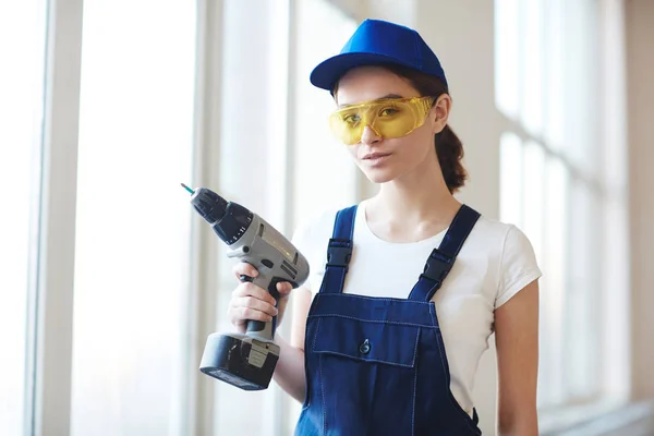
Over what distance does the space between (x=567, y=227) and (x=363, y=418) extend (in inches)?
127

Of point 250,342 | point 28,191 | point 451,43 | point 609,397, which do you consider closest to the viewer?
point 250,342

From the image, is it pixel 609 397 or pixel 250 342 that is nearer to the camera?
pixel 250 342

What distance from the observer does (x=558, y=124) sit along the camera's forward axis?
4168 mm

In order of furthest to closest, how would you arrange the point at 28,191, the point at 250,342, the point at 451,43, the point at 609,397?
the point at 609,397 > the point at 451,43 > the point at 28,191 > the point at 250,342

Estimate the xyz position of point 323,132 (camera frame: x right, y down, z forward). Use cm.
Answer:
(-1, -30, 247)

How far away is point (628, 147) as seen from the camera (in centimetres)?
482

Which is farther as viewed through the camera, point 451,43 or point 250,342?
point 451,43

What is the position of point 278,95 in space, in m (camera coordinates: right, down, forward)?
(-0.16, -0.40, 2.31)

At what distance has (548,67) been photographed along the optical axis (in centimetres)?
402

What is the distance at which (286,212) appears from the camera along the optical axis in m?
2.31

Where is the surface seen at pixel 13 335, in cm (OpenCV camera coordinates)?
(-68, 26, 153)

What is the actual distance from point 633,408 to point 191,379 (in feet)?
12.1

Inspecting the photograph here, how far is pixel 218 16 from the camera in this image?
2.03 m

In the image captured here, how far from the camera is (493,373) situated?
288cm

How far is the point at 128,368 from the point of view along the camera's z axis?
177 cm

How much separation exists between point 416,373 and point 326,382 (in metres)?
0.18

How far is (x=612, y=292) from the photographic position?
473 centimetres

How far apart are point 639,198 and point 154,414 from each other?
4143 mm

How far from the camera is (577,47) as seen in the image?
4.42 metres

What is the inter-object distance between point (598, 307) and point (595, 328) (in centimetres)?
14

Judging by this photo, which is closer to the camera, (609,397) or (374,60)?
(374,60)

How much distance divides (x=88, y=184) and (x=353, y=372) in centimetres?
79
